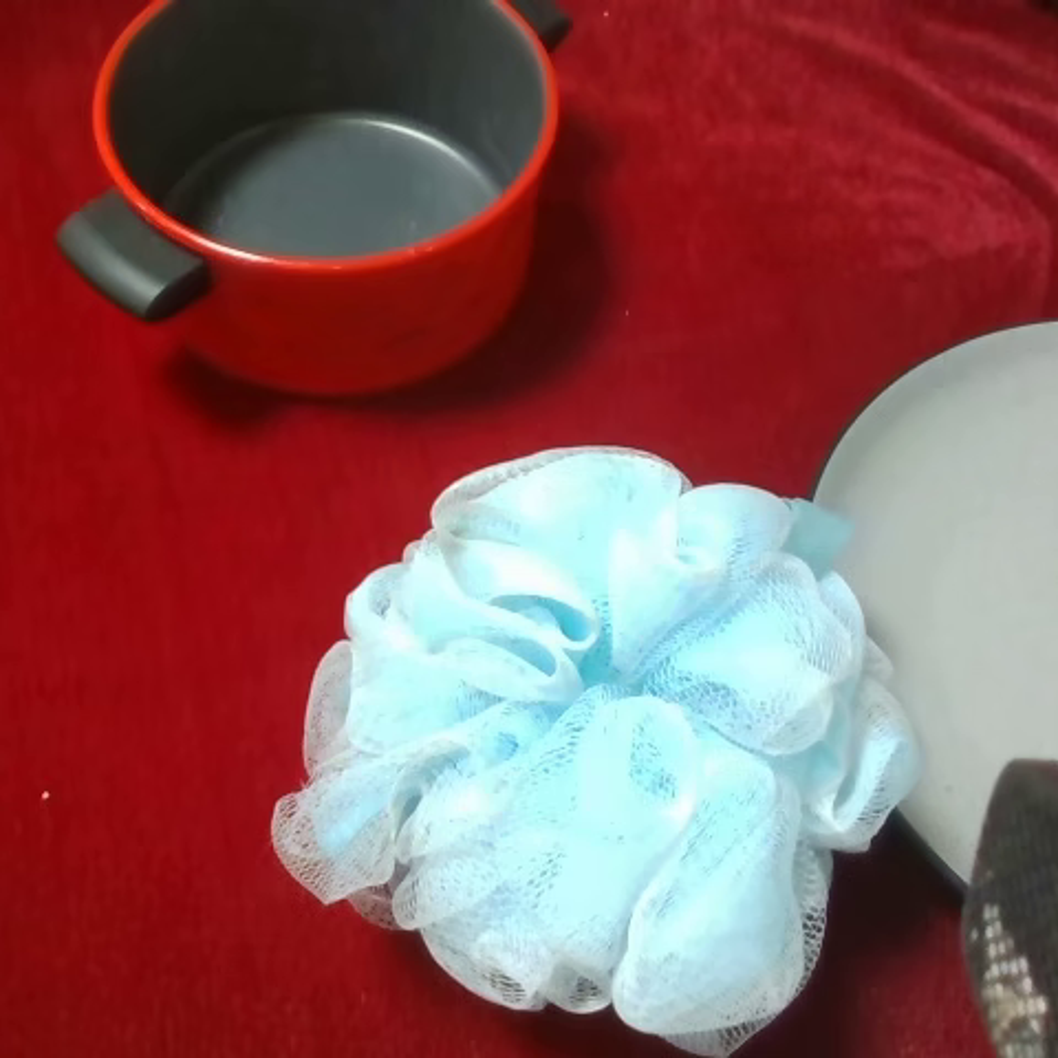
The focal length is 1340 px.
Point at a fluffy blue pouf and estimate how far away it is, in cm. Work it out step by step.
Position in the image: (607, 741)
Endpoints: (330, 655), (882, 824)
Size in the image = √((882 − 330)² + (824 − 655)²) = 577 px
True size ≈ 13.2 cm
Distance from the camera = focal length × true size / size in the image = 1340 × 13.2 / 577 = 30.7 cm
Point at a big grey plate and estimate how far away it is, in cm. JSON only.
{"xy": [979, 552], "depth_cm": 41.0}
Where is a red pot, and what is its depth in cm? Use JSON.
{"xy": [329, 190], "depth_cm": 49.8}
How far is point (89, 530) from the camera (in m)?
0.425
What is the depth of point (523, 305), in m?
0.472
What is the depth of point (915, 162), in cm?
50.5
